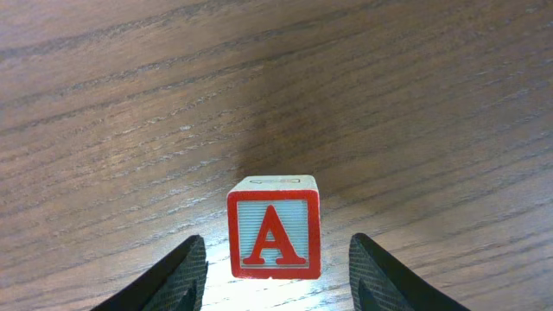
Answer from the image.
Input: From this vantage point, how far off is the surface at (x=169, y=160)? No need to be exact.
Output: 5 inches
Input: What's the range from the camera to the surface at (x=111, y=139)? No need to be exact.
Output: 5 inches
Input: Give an estimate of the distance between the surface at (x=111, y=139) and the surface at (x=304, y=207). No need to be exact.
Output: 4 inches
Input: Estimate the distance between the camera and the surface at (x=341, y=21). No need to be exact.
Output: 4 inches
